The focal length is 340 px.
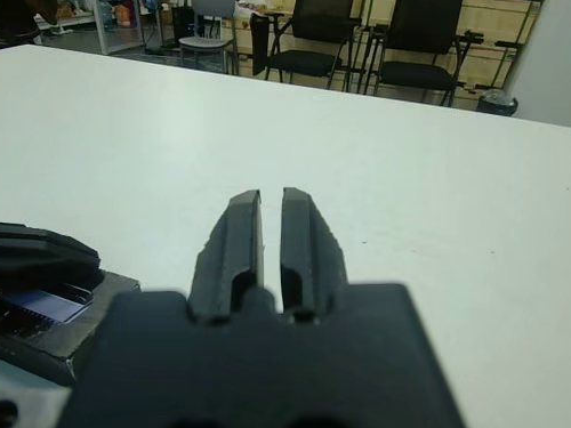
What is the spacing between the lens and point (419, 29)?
2.252m

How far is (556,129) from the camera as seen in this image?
426 millimetres

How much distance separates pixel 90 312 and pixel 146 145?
0.219 metres

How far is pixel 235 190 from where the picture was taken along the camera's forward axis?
0.285m

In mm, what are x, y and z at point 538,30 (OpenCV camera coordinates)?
(1661, -1209, 2257)

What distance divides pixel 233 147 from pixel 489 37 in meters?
2.745

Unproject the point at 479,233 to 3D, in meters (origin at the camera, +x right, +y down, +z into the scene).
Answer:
(0.144, 0.014, 0.260)

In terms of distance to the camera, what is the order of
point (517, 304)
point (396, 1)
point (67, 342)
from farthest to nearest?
point (396, 1)
point (517, 304)
point (67, 342)

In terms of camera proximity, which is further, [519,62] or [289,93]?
[519,62]

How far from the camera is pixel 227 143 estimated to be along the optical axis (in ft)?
1.157

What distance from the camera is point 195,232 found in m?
0.240

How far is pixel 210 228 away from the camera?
245 mm

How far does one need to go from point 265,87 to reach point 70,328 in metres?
0.428

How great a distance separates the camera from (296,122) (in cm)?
40.5

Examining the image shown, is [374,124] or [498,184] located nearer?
[498,184]

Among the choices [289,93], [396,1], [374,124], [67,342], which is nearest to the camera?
[67,342]

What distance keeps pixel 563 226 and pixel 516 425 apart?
0.609 ft

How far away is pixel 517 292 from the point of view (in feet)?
0.713

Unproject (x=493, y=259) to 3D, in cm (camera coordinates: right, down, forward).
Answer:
(14.2, 3.1, 23.8)

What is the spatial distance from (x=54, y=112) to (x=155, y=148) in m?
0.166

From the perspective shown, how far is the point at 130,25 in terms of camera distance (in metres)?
3.567

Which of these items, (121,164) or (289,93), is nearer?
(121,164)

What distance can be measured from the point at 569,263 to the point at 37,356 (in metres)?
0.322
